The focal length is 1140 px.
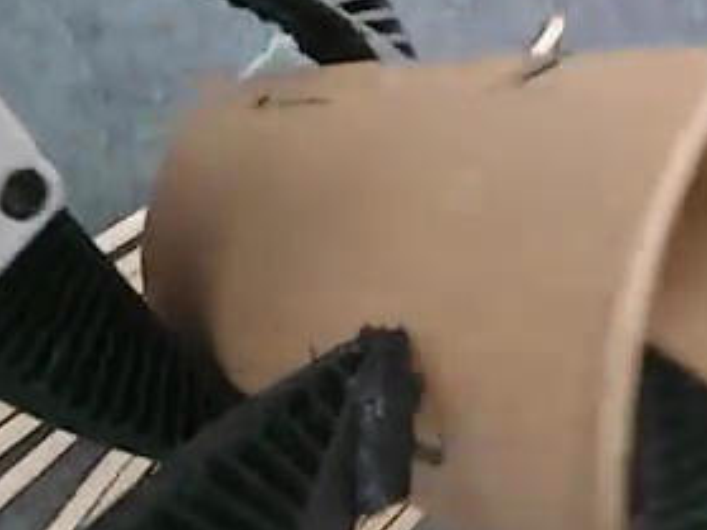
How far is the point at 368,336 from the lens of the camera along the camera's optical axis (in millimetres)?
132

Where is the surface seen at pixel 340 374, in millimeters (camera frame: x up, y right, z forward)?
(-11, -1, 123)

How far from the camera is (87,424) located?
0.496 ft

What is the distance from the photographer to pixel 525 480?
0.120 metres

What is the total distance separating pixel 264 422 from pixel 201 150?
2.72 inches

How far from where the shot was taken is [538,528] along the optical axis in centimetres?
12.2

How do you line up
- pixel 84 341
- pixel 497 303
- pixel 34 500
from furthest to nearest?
pixel 34 500
pixel 84 341
pixel 497 303

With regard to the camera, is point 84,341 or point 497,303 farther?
point 84,341

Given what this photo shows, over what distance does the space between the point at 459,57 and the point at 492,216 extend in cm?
26.7

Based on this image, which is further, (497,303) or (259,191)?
(259,191)

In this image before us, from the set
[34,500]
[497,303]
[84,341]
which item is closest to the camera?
[497,303]

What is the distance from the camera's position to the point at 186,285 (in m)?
0.170

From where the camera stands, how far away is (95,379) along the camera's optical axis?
148 millimetres

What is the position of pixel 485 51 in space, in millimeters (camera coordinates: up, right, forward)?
(73, 44, 384)

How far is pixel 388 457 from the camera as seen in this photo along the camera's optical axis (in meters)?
0.123

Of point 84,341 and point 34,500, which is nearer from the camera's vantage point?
point 84,341

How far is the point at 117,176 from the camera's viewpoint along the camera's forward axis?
330 mm

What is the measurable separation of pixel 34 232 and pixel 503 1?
0.279 metres

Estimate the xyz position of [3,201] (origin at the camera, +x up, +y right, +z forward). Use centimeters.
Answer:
(0.7, -3.8, 13.2)

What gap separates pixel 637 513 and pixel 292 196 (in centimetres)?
6.7

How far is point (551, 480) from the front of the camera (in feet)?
0.382

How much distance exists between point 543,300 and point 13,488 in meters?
0.227
